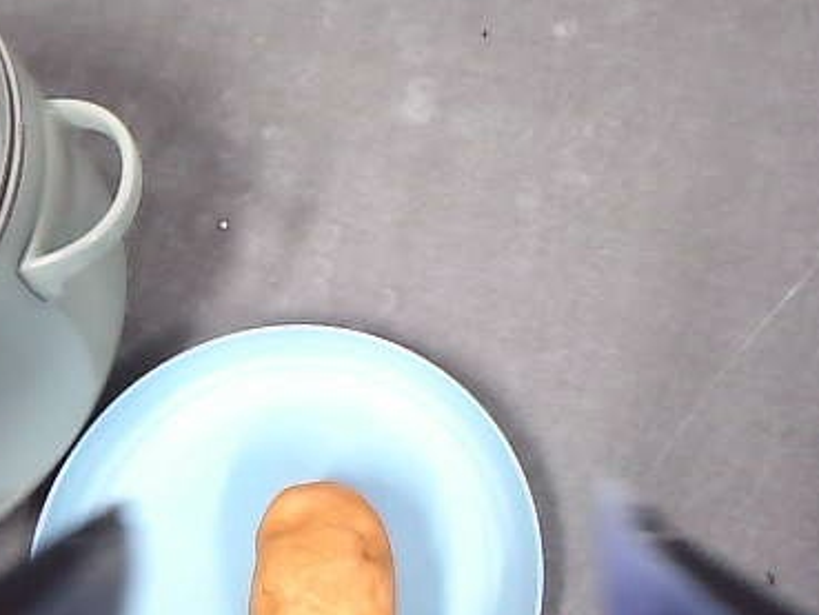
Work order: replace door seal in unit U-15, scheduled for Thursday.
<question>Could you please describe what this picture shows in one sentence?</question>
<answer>A light blue plate holding an orange-brown, potato-like item sits on a gray surface beside a pale pot-like container with a looped handle, with blurry gripper fingers at the lower edges.</answer>
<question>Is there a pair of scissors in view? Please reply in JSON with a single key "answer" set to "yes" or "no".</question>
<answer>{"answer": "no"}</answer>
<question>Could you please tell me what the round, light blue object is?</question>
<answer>A plate</answer>
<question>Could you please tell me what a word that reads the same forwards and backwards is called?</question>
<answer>A word that reads the same forwards and backwards is called a palindrome.</answer>
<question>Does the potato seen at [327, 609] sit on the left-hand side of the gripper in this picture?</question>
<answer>yes</answer>
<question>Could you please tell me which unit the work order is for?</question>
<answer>The work order is for unit U-15.</answer>
